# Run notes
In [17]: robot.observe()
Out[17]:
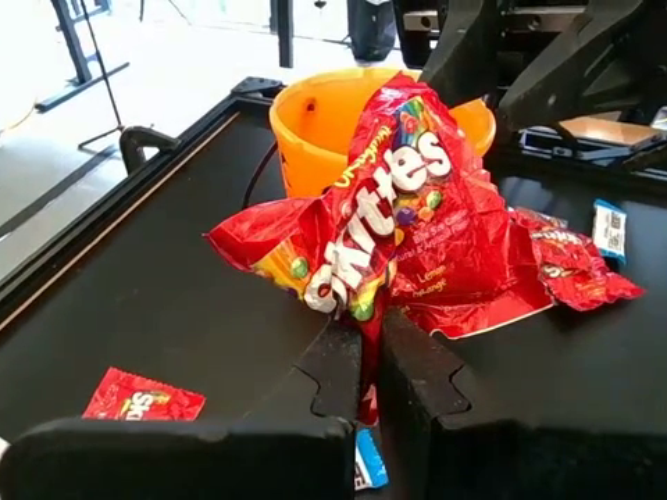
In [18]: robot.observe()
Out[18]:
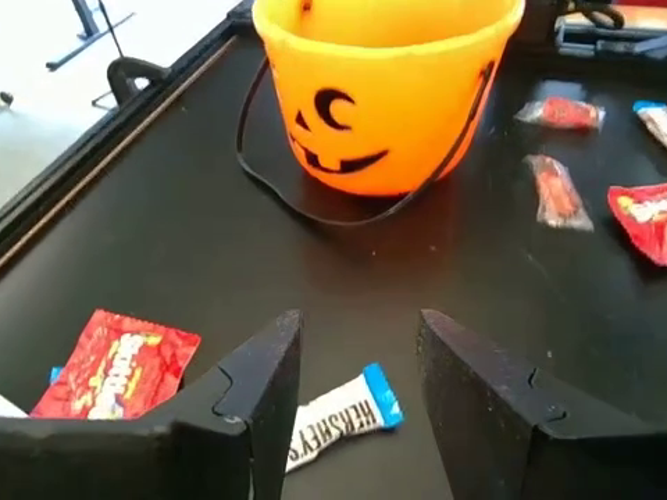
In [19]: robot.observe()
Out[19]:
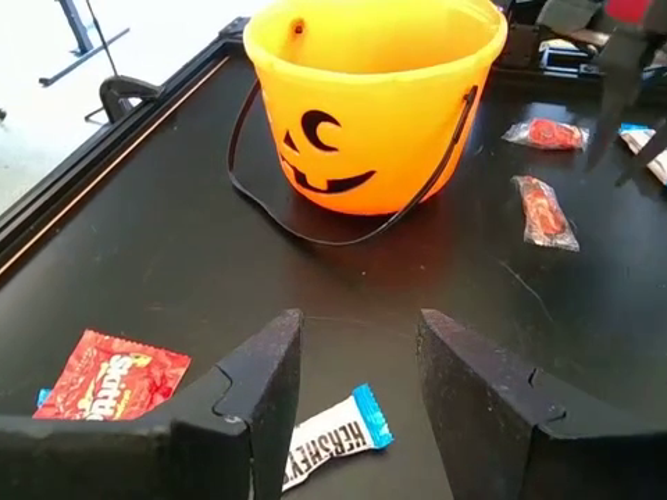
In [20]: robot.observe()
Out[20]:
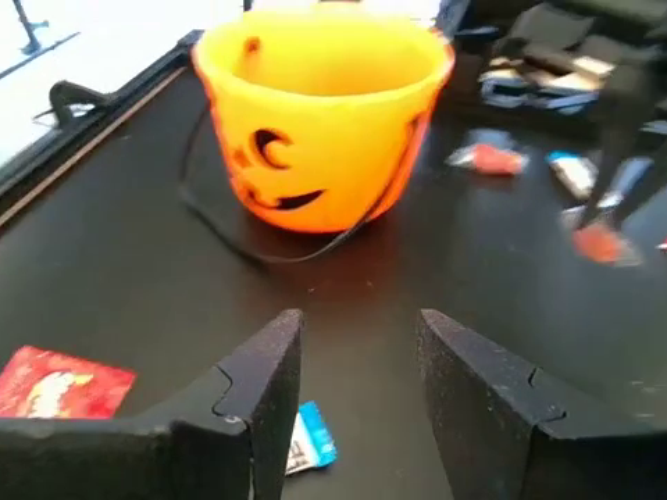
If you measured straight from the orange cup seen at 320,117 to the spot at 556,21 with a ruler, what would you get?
I'd say 13.6 cm.
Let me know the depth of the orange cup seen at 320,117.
26.9 cm, roughly.
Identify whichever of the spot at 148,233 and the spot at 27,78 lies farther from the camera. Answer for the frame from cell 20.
It would be the spot at 27,78.
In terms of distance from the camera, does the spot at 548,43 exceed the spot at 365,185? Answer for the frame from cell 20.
Nope
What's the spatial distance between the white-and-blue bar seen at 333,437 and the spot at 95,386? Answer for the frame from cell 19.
Roughly 14.7 cm.
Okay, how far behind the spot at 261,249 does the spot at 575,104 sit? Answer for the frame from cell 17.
Close to 8.0 cm.
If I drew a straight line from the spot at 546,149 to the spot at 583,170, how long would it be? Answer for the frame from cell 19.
It's about 3.8 cm.
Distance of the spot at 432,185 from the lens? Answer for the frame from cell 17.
Maybe 10.5 cm.
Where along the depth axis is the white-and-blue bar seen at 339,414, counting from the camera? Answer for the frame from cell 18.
24.3 cm or so.
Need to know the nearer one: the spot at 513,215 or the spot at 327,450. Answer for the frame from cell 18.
Closer: the spot at 327,450
